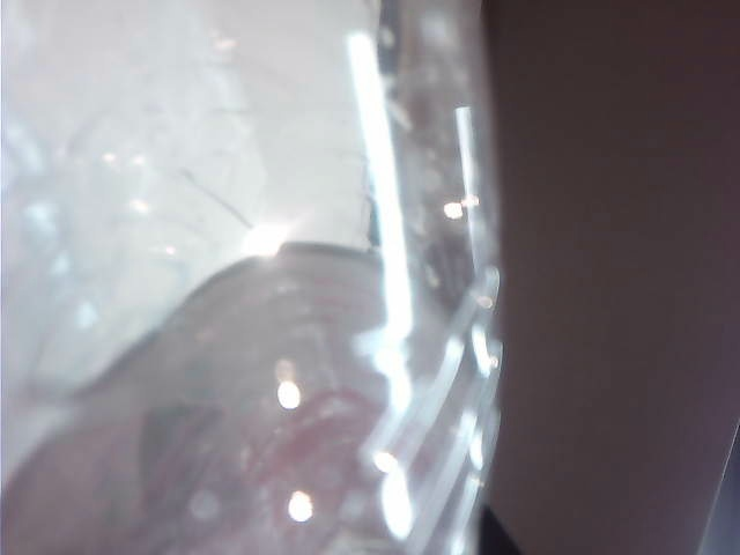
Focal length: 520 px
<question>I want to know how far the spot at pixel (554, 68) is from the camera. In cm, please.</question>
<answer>47.1 cm</answer>
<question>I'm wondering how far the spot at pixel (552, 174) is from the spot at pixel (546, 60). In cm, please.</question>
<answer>10.0 cm</answer>
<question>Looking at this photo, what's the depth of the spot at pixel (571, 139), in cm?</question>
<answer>47.6 cm</answer>
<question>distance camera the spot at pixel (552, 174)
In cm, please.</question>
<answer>48.9 cm</answer>
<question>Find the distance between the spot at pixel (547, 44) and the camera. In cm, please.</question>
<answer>47.0 cm</answer>
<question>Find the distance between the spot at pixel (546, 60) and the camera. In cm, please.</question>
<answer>47.2 cm</answer>
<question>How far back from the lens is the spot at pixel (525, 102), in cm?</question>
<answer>48.7 cm</answer>
